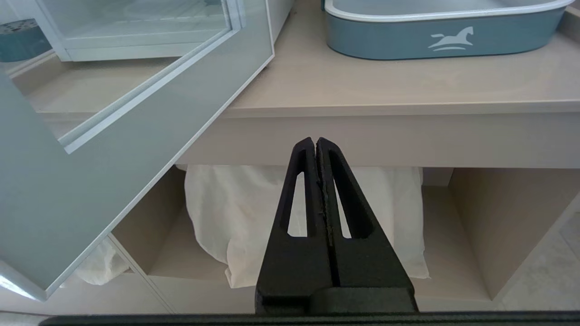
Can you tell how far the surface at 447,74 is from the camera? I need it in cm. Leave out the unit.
37.8

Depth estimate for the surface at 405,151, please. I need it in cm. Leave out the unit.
38.5

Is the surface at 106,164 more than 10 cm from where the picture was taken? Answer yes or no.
yes

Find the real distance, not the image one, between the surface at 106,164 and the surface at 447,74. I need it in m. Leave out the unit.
0.391

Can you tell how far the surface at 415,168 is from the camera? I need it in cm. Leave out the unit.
58.1

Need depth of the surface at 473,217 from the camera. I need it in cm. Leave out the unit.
71.0

